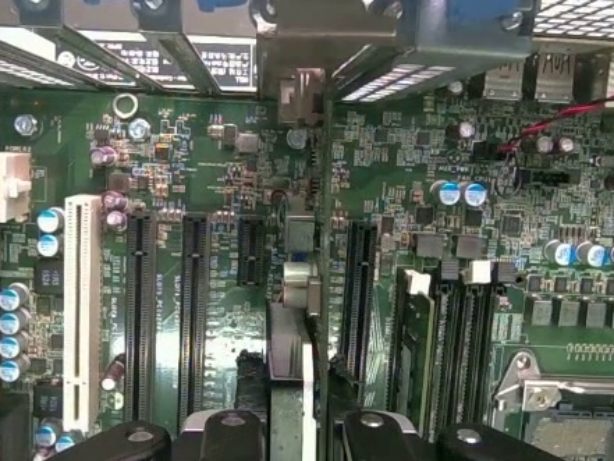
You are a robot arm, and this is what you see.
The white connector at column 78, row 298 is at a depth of 19 cm.
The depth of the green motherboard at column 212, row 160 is 20 cm.
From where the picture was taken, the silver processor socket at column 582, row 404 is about 23 cm away.
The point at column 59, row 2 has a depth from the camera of 9 cm.
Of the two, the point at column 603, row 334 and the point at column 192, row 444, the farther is the point at column 603, row 334.
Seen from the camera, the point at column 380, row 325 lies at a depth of 22 cm.
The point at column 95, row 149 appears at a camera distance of 19 cm.
